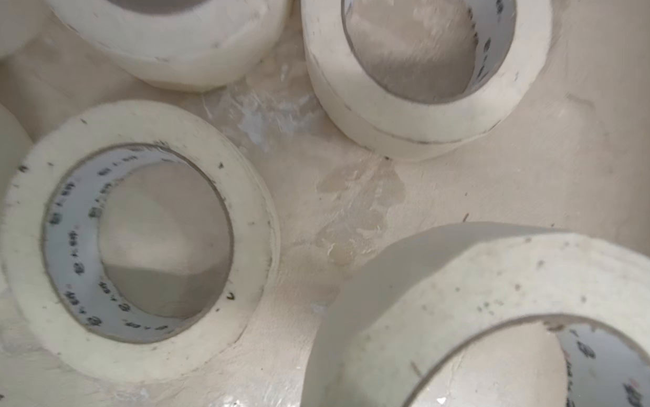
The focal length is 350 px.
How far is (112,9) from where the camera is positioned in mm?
164

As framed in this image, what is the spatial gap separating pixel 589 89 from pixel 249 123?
193mm

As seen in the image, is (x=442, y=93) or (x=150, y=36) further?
(x=442, y=93)

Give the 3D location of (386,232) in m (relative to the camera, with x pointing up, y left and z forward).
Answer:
(-0.015, -0.034, 0.193)

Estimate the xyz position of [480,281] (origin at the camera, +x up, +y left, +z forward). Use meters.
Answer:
(-0.016, -0.033, 0.072)

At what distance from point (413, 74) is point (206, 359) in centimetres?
17.1

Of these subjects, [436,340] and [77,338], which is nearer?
[436,340]

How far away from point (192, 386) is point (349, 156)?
144 mm

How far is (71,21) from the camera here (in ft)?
0.54

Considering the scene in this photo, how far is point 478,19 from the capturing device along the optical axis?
0.636ft

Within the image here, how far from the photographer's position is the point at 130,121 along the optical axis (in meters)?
0.16

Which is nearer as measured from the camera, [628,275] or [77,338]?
[628,275]

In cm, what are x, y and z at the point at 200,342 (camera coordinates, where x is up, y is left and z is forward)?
(-5.8, 5.5, 15.5)

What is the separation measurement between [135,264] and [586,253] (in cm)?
19.7

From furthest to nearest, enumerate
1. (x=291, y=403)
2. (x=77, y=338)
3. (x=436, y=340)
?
(x=291, y=403)
(x=77, y=338)
(x=436, y=340)

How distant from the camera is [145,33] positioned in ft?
0.53

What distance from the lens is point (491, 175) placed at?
195 millimetres

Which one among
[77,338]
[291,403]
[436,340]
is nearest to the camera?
[436,340]

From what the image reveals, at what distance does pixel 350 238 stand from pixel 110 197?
127 mm

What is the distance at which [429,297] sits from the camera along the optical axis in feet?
0.23

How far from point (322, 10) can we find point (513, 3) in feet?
0.29

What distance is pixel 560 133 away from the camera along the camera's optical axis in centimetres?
19.8

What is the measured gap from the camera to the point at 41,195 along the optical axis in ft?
0.52
